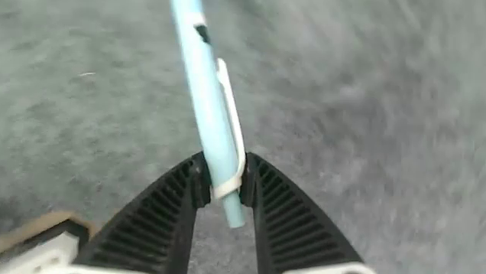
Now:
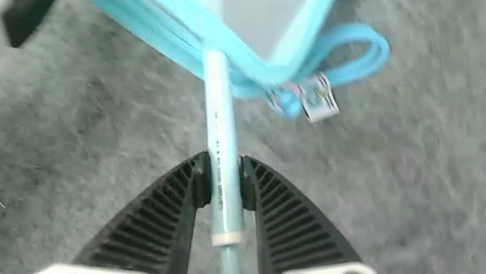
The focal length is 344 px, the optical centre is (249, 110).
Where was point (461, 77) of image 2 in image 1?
out of view
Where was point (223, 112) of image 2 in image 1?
moved
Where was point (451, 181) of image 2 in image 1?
out of view
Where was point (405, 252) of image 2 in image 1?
[348, 93]
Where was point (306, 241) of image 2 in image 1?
on the gripper
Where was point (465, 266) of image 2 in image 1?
[421, 105]
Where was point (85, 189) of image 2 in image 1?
out of view
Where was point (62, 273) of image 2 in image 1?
on the gripper
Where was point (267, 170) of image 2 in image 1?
on the gripper
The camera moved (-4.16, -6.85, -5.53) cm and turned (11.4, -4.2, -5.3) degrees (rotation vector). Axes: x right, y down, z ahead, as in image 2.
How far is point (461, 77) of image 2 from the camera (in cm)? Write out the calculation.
Same point in image 1: out of view, so can't triangulate
Depth ≈ 26.0 cm
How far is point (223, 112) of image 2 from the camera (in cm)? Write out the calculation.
Same point in image 1: it moved, so can't triangulate
Depth ≈ 14.5 cm
